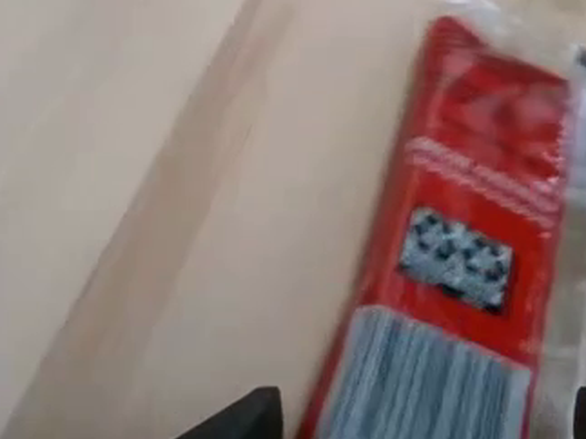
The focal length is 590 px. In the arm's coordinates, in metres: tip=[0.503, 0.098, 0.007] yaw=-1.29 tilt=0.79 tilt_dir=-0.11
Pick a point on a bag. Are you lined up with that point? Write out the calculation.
Bag: pixel (459, 341)
Going straight down, the gripper lands at: (435, 409)
Offset right in the image: about 0.006 m
Offset up in the image: about 0.014 m
Image right, in the arm's axes = (cos(yaw), sin(yaw)) = (cos(-1.29), sin(-1.29)) = (0.277, -0.961)
Image up, in the arm's axes = (-sin(yaw), cos(yaw)) = (0.961, 0.277)
Move = offset right * image right + offset up * image up = 0.006 * (0.277, -0.961) + 0.014 * (0.961, 0.277) = (0.015, -0.002) m
New position = tip + move = (0.503, 0.098) + (0.015, -0.002) = (0.518, 0.096) m
Distance to move = sqrt(0.015^2 + (-0.002)^2) = 0.015 m
Lined up (within 0.02 m)? 0.015 < 0.02, so yes
